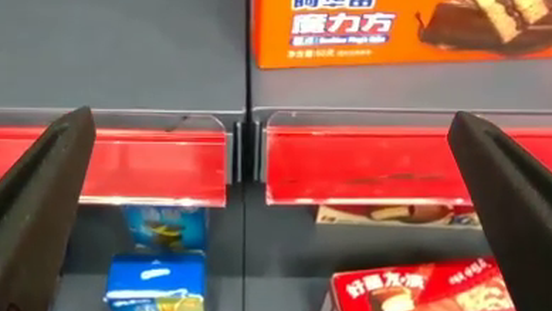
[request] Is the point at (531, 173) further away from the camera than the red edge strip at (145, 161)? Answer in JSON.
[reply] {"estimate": false}
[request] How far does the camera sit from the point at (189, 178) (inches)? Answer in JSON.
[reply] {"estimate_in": 9.1}
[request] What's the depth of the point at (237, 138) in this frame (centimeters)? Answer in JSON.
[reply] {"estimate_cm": 22.5}
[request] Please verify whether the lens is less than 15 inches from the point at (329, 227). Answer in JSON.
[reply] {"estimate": false}
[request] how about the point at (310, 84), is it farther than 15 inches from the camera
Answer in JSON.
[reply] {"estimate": false}
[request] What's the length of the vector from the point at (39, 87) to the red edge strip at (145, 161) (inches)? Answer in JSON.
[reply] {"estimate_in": 2.7}
